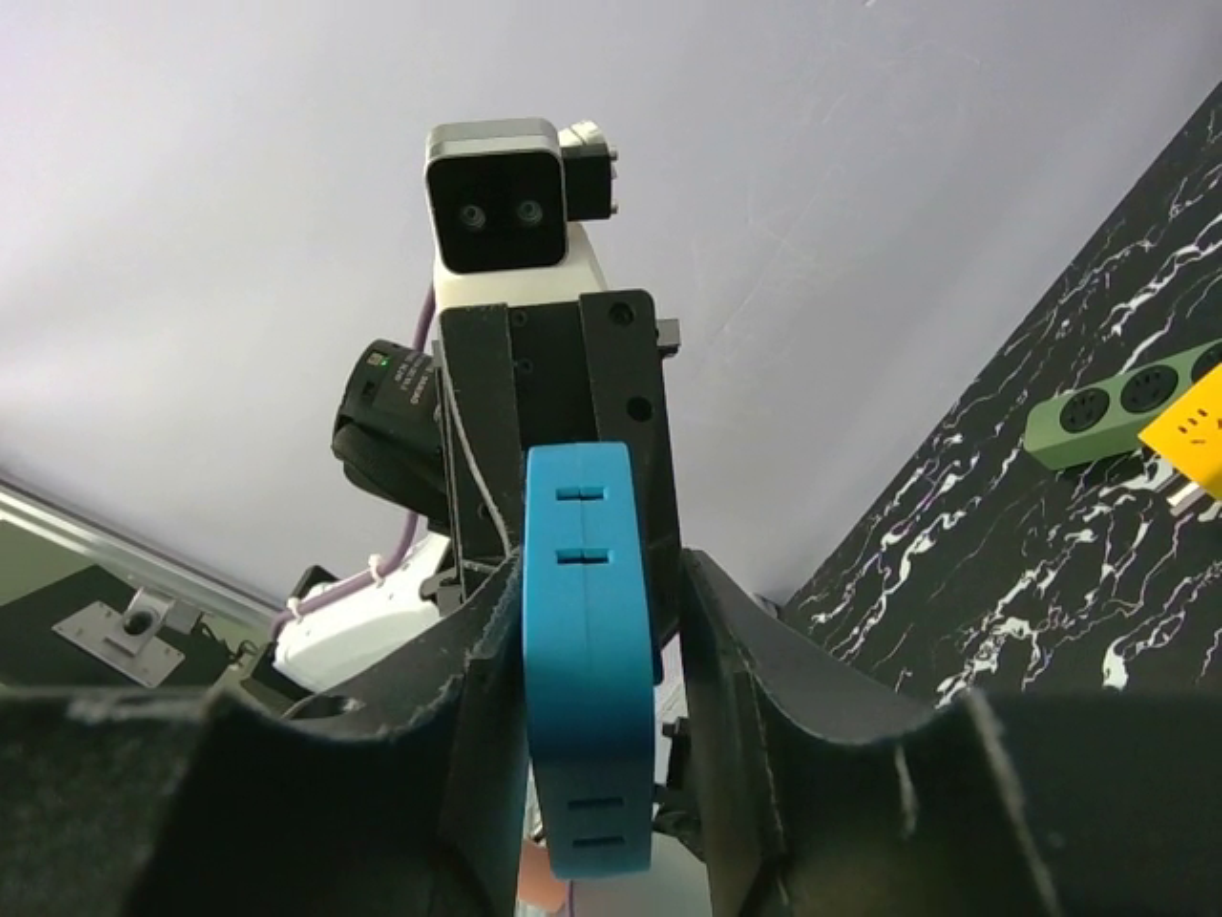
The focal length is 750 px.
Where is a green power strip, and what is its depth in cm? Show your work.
Position in the image: (1089, 425)
Endpoints: (1117, 377), (1140, 444)
Apparent size = √((1140 − 1117)² + (444 − 377)²) = 71 px
True size ≈ 4.9 cm
Depth = focal length × true size ÷ apparent size = 750 × 4.9 ÷ 71 = 51.8 cm
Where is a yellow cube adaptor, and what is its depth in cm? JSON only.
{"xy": [1186, 434], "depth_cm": 41.4}
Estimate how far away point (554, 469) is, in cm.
12.3
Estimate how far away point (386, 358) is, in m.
0.31
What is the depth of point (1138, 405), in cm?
48.9
